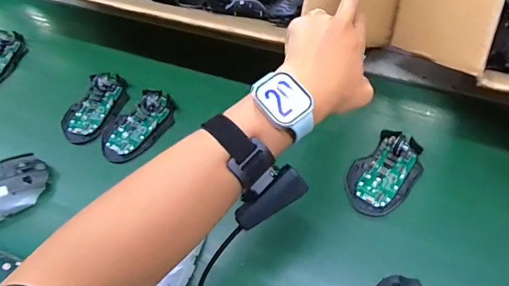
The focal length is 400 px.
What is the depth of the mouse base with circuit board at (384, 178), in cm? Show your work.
Opposite edges: (411, 136), (360, 213)
Physical span ≈ 11.4 cm
Span in the image = sqrt((411 - 360)^2 + (213 - 136)^2) = 92 px
Depth = focal length * physical span / span in the image = 400 * 11.4 / 92 = 49.6 cm
